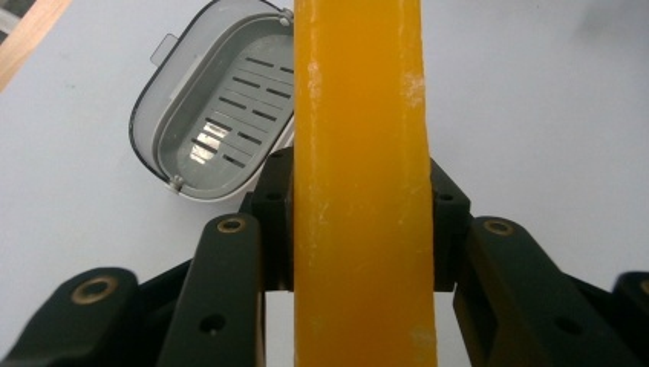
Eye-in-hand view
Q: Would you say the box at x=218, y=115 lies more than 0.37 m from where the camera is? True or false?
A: False
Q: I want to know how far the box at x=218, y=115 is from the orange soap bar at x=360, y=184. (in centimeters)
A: 16.0 cm
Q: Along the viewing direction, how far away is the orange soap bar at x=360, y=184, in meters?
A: 0.069 m
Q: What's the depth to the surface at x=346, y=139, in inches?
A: 2.7 in
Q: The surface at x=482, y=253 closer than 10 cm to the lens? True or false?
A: True
